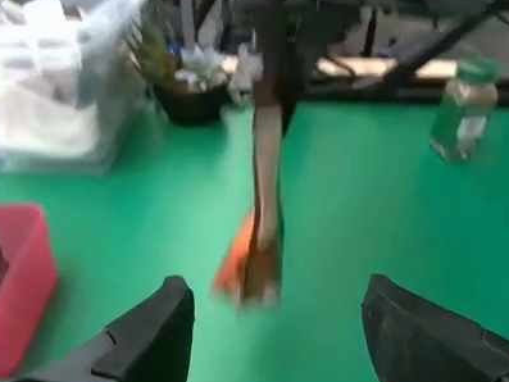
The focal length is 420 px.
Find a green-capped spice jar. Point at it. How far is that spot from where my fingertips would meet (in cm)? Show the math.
Where the fingertips would meet: at (276, 299), depth ≈ 11.0 cm
Green-capped spice jar: at (469, 95), depth ≈ 46.6 cm
Ahead = object depth − fingertip depth = 46.6 − 11.0 = 35.6 cm
Right of the fingertips ≈ 25.1 cm
Down from the fingertips ≈ -16.8 cm
Straight-line distance = √(ahead² + right² + down²) = √(35.6² + 25.1² + (-16.8)²) = 46.7 cm
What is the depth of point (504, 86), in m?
0.651
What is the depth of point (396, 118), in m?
0.598
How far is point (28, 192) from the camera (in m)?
0.495
